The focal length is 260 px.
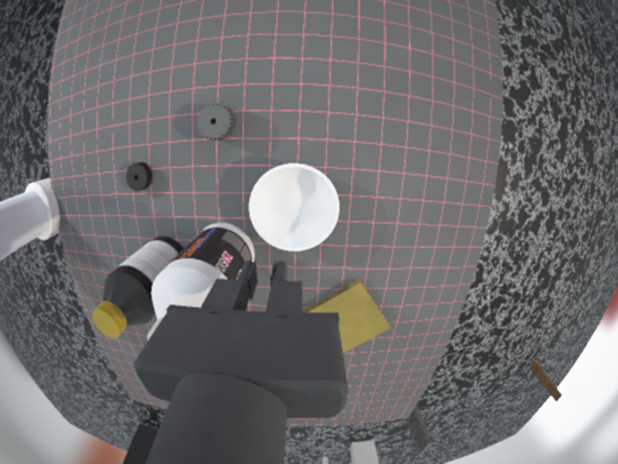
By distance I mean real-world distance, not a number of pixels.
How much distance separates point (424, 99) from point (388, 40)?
0.240 feet

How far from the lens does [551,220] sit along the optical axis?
4.140ft

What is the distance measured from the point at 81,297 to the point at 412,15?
0.606 meters

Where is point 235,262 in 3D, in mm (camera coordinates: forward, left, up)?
(215, 63, -27)

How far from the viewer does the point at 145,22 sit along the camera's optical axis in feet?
0.595

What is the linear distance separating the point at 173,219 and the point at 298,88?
7.61 inches

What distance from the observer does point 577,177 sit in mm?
1152

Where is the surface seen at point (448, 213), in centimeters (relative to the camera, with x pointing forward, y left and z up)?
(26.9, -16.2, 2.2)

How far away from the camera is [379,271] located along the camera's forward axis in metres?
0.291

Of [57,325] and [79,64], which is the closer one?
[79,64]

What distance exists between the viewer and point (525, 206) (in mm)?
1222

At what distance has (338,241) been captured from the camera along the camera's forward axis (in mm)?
276

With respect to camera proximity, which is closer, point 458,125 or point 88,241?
point 458,125

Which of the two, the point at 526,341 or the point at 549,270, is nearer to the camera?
the point at 549,270

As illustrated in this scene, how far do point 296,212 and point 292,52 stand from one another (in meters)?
0.163

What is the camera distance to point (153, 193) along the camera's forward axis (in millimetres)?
252

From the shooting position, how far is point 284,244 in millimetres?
253
